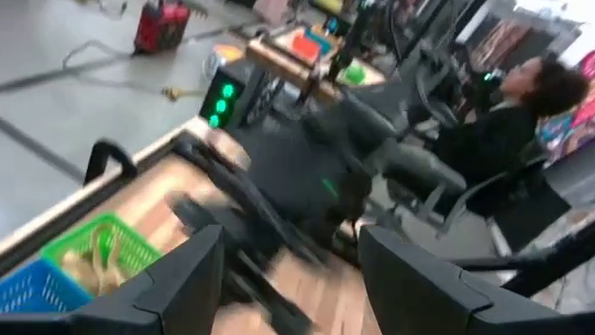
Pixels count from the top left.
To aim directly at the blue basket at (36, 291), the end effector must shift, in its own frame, down.
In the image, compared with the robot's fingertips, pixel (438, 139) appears higher.
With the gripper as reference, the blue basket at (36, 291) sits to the left.
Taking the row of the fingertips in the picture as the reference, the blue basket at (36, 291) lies below it.
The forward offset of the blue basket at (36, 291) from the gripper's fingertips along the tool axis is 26.0 centimeters.
